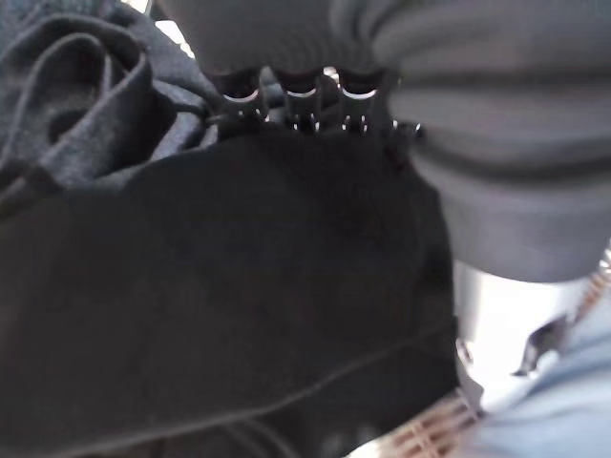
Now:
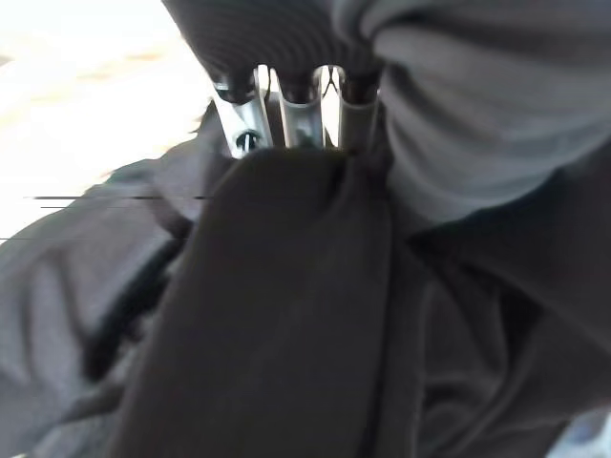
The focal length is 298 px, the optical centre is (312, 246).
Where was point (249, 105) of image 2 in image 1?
moved
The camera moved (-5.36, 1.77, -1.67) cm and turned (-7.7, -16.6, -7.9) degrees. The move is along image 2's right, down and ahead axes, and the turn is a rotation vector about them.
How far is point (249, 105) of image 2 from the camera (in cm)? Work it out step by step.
In image 1: it moved, so can't triangulate
Depth by eye ≈ 8.1 cm
